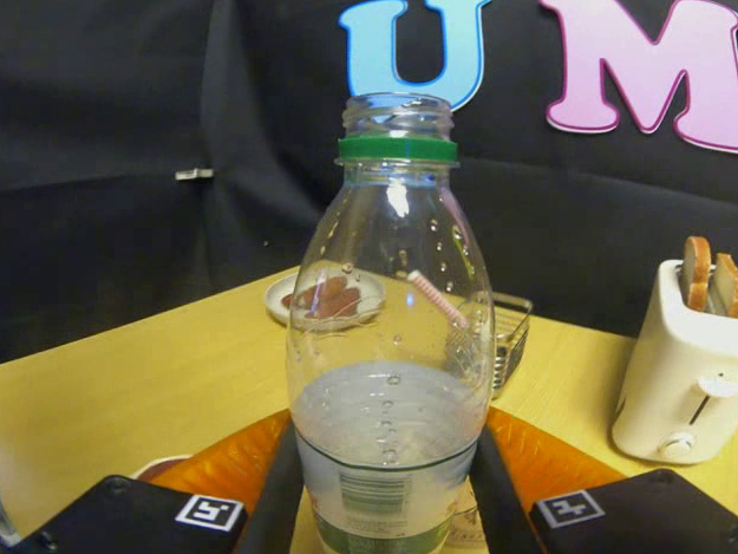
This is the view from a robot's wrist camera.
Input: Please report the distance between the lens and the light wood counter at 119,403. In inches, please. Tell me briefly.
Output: About 14.5 in.
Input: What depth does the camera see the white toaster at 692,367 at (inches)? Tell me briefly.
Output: 7.4 in or so.
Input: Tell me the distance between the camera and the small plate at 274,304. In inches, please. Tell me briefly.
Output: 24.6 in or so.
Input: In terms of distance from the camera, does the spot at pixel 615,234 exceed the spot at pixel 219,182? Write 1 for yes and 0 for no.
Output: 0
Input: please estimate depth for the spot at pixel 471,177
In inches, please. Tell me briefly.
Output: The spot at pixel 471,177 sits about 23.7 in away.
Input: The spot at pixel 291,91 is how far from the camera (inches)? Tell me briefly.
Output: The camera is 31.4 in from the spot at pixel 291,91.
